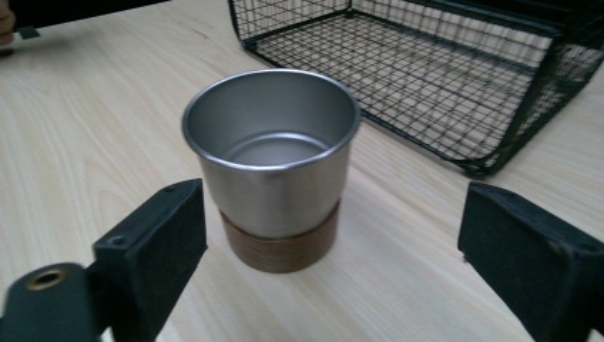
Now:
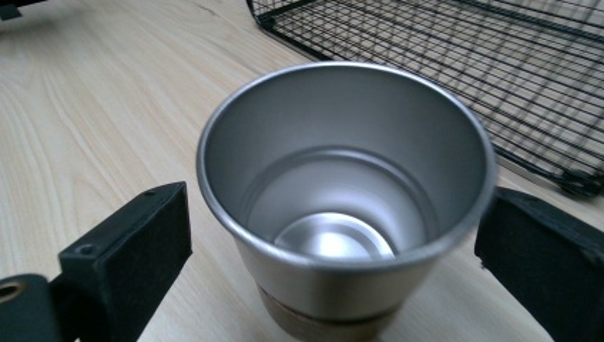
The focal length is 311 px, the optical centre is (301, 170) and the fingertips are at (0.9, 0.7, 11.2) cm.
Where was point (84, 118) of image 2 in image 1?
[95, 118]
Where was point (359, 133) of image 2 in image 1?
[297, 119]
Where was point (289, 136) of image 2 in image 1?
[249, 121]
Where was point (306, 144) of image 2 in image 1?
[261, 128]
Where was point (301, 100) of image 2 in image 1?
[256, 95]
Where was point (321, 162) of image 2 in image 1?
[272, 142]
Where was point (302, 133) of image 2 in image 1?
[258, 120]
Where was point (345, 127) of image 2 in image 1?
[288, 115]
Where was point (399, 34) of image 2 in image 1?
[355, 59]
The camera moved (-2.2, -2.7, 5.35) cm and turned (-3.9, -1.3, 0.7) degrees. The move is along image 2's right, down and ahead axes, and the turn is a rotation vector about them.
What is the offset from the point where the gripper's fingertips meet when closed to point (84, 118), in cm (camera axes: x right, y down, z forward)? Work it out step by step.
Same point in image 1: (95, 118)
Lens distortion: small
Without the rotation = (95, 118) rotated by (3.9, 1.3, -0.7) degrees = (102, 99)
Shift in y = 99 - 118 = -19 px
Pixels from centre = 99 - 170 = -71 px
Depth = (focal length · move down - pixels from centre · move ahead) / shift = (311 · (-2.7) - (-71) · 5.35) / (-19) = (-839.7 - (-379.85)) / (-19) = -459.85 / (-19) = 24.2 cm
Right of the camera ≈ -17.1 cm
Down from the camera ≈ -4.1 cm
Offset = (right, down, depth) - fingertips = (-17.1, -4.1, 24.2) - (0.9, 0.7, 11.2) = (-18.0, -4.8, 13.0) cm
Between the fingers? no
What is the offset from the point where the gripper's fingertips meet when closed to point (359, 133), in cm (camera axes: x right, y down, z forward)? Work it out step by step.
Same point in image 1: (297, 119)
Lens distortion: small
Without the rotation = (297, 119) rotated by (3.9, 1.3, -0.7) degrees = (303, 97)
Shift in x = 303 - 359 = -56 px
Pixels from centre = 303 - 301 = 2 px
Depth = (focal length · move right - pixels from centre · move ahead) / shift = (311 · (-2.2) - 2 · 5.35) / (-56) = (-684.2 - 10.7) / (-56) = -694.9 / (-56) = 12.4 cm
Right of the camera = (x - centre x) · depth / focal length = (359 - 301) · 12.4 / 311 = 2.3 cm
Down from the camera = (y - centre y) · depth / focal length = (133 - 170) · 12.4 / 311 = -1.5 cm
Offset = (right, down, depth) - fingertips = (2.3, -1.5, 12.4) - (0.9, 0.7, 11.2) = (1.4, -2.2, 1.2) cm
Between the fingers? no
